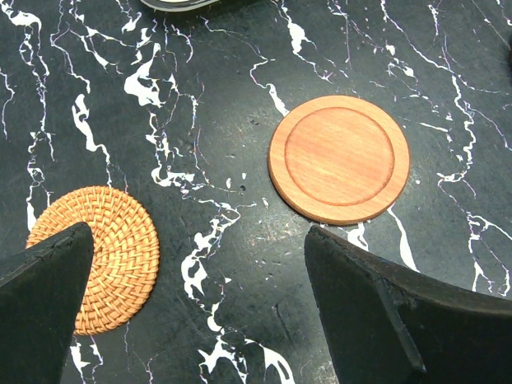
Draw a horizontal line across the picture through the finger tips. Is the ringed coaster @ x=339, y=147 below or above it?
above
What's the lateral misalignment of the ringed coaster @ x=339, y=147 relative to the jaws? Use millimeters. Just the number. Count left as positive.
-92
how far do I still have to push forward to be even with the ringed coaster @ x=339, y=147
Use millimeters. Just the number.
90
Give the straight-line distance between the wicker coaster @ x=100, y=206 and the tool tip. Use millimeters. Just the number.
121
